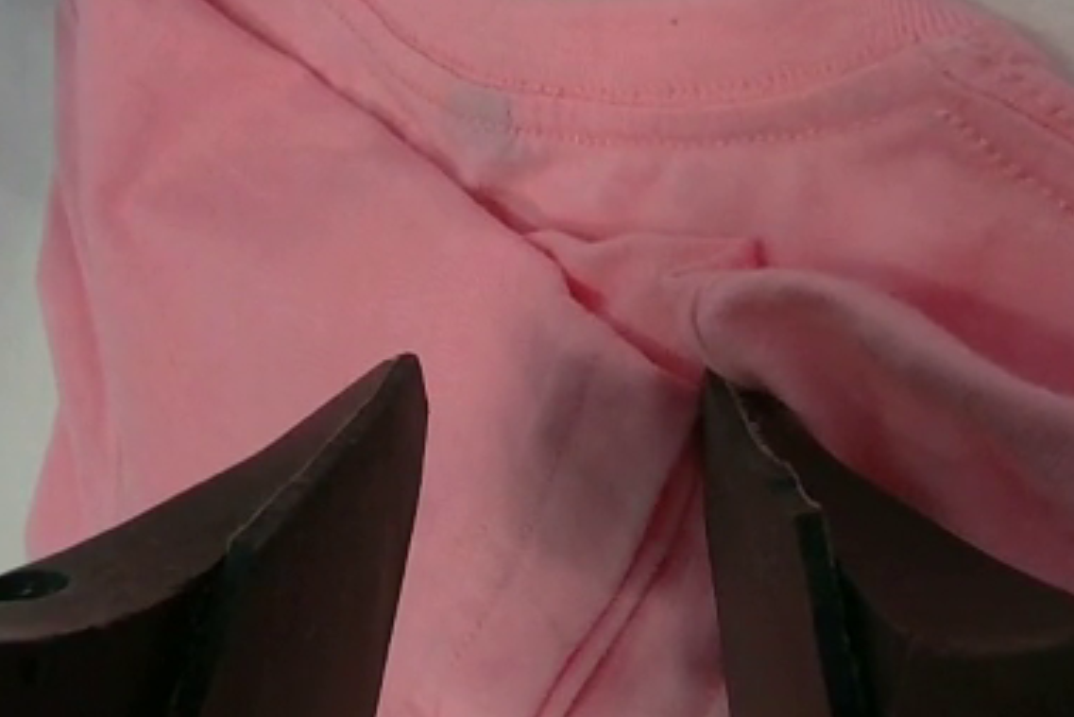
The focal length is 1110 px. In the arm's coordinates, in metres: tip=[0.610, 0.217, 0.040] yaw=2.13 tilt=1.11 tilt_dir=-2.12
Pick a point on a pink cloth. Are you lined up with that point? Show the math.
Pink cloth: at (809, 182)
Going straight down, the gripper lands at: (596, 385)
Error right in the picture: about 0.032 m
Error up in the picture: about 0.026 m
Picture right, in the arm's axes = (cos(yaw), sin(yaw)) = (cos(2.13), sin(2.13)) = (-0.531, 0.848)
Picture up, in the arm's axes = (-sin(yaw), cos(yaw)) = (-0.848, -0.531)
Move = error right * picture right + error up * picture up = 0.032 * (-0.531, 0.848) + 0.026 * (-0.848, -0.531) = (-0.039, 0.013) m
Goal = tip + move = (0.610, 0.217) + (-0.039, 0.013) = (0.571, 0.230) m
Length of the move = sqrt((-0.039)^2 + 0.013^2) = 0.041 m
Lined up (within 0.02 m)? 0.041 >= 0.02, so no
